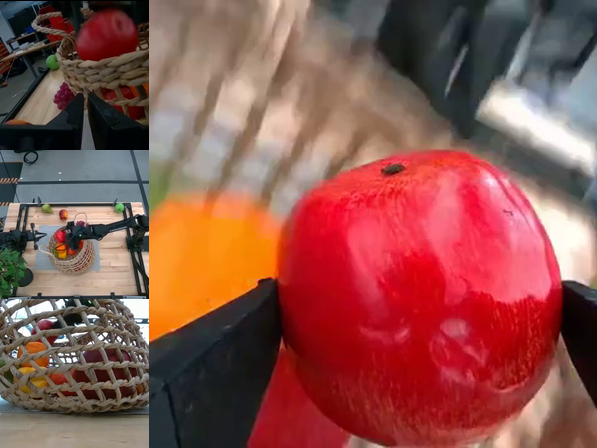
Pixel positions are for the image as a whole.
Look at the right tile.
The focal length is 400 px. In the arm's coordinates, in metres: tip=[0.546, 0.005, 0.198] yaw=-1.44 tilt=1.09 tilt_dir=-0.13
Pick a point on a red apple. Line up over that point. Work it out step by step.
Red apple: pixel (421, 292)
Going straight down, the gripper lands at: (427, 293)
Gap right in the image ≈ -0.015 m
Gap up in the image ≈ -0.014 m
Image right, in the arm's axes = (cos(yaw), sin(yaw)) = (cos(-1.44), sin(-1.44)) = (0.130, -0.991)
Image up, in the arm's axes = (-sin(yaw), cos(yaw)) = (0.991, 0.130)
Move = gap right × image right + gap up × image up = -0.015 × (0.130, -0.991) + (-0.014) × (0.991, 0.130) = (-0.016, 0.013) m
Goal = tip + move = (0.546, 0.005) + (-0.016, 0.013) = (0.530, 0.018) m
Length of the move = √((-0.016)² + 0.013²) = 0.021 m
Lined up to begin with (within 0.02 m)? 0.021 ≥ 0.02, so no
